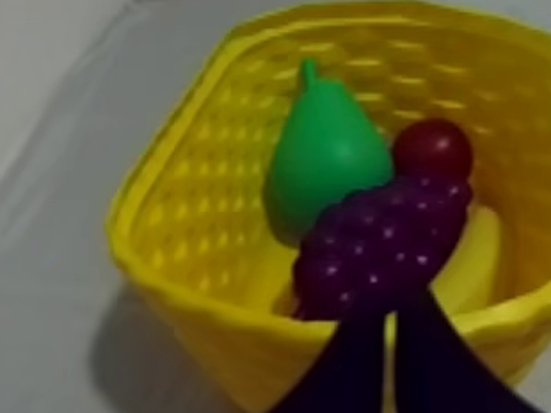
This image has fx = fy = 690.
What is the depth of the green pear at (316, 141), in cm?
37.7
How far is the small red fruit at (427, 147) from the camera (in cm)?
38.8
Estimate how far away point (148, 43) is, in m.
0.59
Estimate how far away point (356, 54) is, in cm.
39.1
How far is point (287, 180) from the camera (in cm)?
36.4
